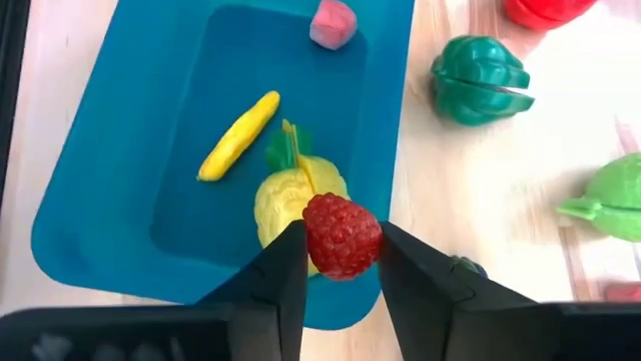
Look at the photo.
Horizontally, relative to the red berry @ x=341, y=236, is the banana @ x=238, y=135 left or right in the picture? left
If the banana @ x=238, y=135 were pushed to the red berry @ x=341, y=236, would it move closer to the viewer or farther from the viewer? closer
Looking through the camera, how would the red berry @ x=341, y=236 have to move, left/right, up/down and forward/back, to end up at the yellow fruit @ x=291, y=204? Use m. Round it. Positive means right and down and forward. (-0.02, -0.01, 0.05)
